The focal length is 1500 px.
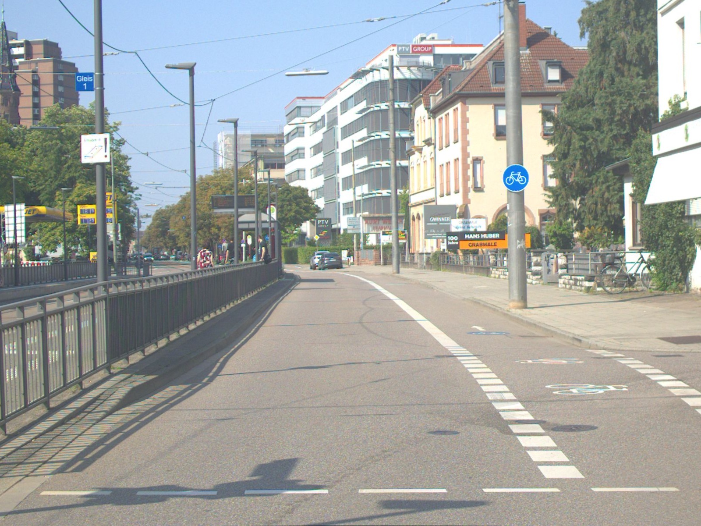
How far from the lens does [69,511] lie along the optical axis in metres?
8.60

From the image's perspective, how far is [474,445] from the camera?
11185mm

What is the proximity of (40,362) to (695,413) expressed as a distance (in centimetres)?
558

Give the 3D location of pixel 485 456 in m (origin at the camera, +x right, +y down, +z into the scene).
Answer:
(0.97, 1.39, 10.84)

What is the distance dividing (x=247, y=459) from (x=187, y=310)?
37.4 feet

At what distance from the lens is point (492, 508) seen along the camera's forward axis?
8713mm

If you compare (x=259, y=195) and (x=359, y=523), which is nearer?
(x=359, y=523)

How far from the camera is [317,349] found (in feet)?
70.9

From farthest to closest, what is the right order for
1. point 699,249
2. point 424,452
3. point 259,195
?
point 259,195 → point 699,249 → point 424,452

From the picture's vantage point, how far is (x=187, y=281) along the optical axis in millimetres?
22143

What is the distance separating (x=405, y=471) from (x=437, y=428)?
2063mm

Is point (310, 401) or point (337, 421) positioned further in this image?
point (310, 401)

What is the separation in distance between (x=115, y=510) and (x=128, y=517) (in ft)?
0.65

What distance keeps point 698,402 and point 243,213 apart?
131 ft

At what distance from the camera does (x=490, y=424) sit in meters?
12.4

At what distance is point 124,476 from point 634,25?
5140cm

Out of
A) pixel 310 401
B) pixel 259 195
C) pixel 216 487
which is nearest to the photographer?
pixel 216 487

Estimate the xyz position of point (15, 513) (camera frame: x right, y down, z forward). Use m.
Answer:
(-1.88, 1.40, 8.48)

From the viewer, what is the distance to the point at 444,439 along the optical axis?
38.3 feet

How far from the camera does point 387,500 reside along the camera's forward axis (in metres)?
8.97

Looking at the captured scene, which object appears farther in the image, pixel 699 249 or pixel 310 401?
pixel 699 249

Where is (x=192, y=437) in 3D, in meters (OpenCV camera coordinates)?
(-1.23, 1.35, 11.69)

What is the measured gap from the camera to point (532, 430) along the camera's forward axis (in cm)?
1197
